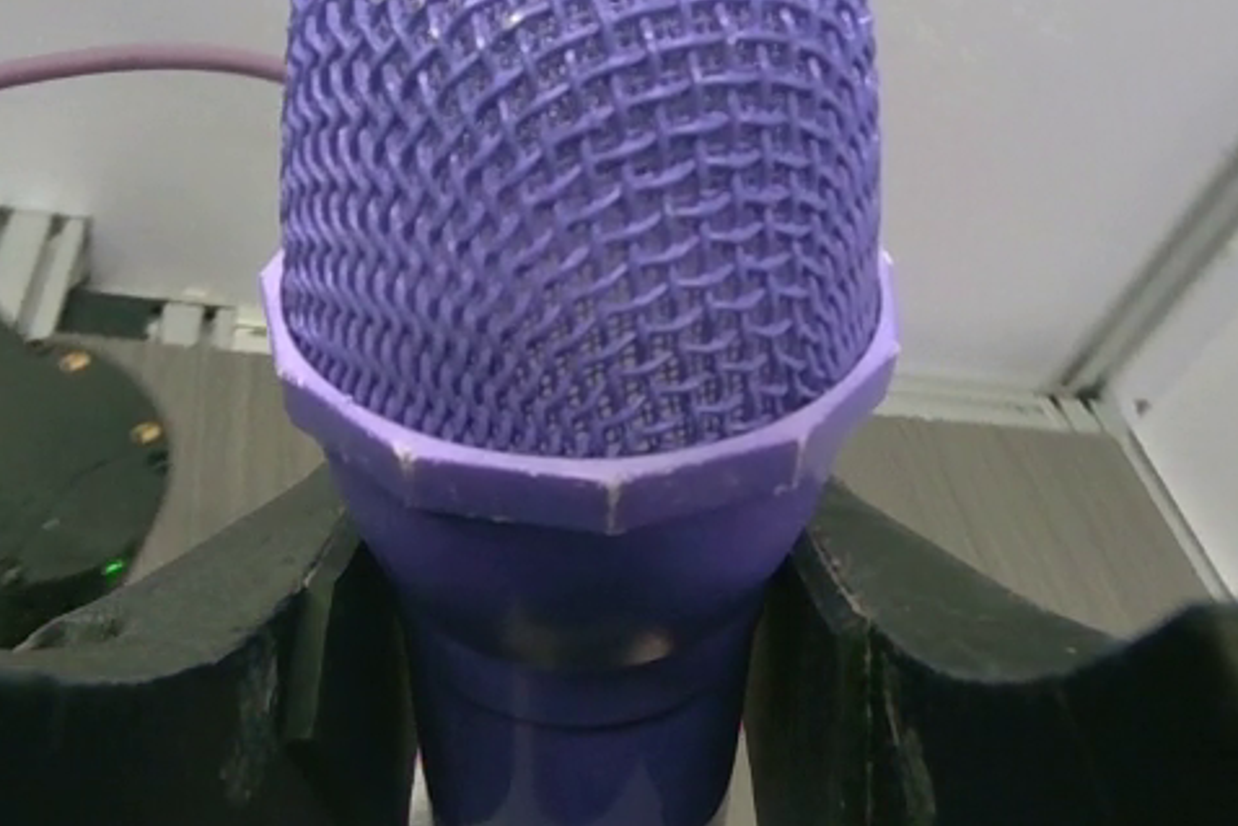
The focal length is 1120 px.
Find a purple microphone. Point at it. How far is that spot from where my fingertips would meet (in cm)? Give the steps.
Where the fingertips would meet: at (582, 432), depth ≈ 14.9 cm
Purple microphone: at (576, 293), depth ≈ 7.6 cm
Ahead = object depth − fingertip depth = 7.6 − 14.9 = -7.3 cm
Right of the fingertips ≈ 0.1 cm
Down from the fingertips ≈ -1.8 cm
Distance = √(ahead² + right² + down²) = √((-7.3)² + 0.1² + (-1.8)²) = 7.5 cm
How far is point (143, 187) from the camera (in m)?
0.65
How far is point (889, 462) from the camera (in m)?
0.72
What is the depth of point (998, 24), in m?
0.65
